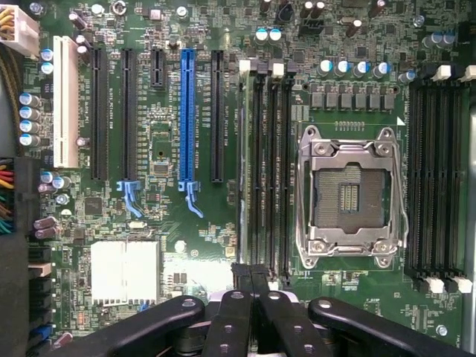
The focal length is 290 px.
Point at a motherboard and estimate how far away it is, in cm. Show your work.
Pixel: (285, 135)
Edge pixels: (41, 168), (465, 173)
Size in the image = sqrt((465 - 41)^2 + (173 - 168)^2) = 424 px
Physical size: about 30.5 cm
Depth = focal length * physical size / size in the image = 290 * 30.5 / 424 = 20.9 cm
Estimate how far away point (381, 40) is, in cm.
21.1
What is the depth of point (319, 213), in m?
0.209
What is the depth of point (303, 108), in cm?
21.0
